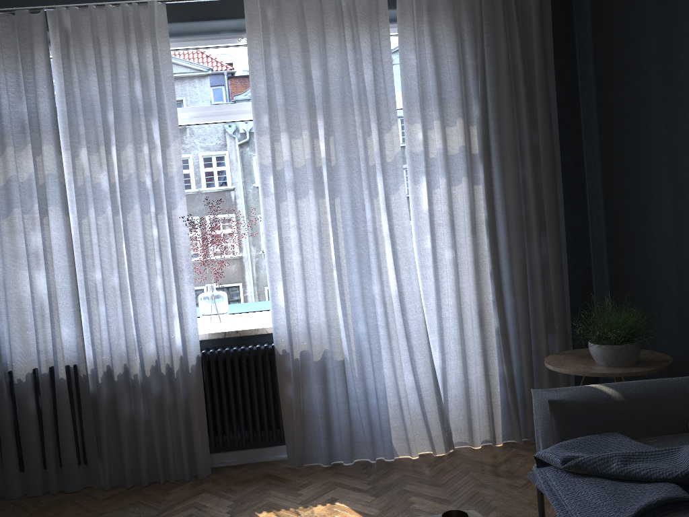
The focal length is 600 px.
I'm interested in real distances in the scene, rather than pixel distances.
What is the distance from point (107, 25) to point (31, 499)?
2.74 meters

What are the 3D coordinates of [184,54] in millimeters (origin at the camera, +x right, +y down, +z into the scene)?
(-1023, -1368, 3819)

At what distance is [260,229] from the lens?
3895 mm

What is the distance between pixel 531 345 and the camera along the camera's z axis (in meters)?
3.64

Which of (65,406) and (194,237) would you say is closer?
(65,406)

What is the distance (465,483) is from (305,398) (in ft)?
3.40

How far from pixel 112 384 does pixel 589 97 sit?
11.0ft

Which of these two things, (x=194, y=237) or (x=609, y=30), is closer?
(x=609, y=30)

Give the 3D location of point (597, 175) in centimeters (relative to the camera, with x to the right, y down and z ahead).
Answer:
(156, -57, 367)

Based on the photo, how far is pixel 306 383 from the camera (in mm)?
3568

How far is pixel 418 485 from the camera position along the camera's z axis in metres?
3.15

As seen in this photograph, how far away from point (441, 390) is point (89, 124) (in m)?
2.57

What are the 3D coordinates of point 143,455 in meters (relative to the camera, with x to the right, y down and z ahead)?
(-1.17, 1.09, 3.47)

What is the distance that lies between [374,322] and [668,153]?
1.77 meters

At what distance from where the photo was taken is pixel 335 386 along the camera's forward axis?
11.6ft

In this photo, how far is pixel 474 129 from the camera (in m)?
3.54

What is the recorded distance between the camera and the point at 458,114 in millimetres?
3574

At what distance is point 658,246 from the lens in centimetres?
312

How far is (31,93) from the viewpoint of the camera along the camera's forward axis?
132 inches

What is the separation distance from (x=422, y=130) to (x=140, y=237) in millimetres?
1768

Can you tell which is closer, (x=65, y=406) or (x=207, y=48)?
(x=65, y=406)
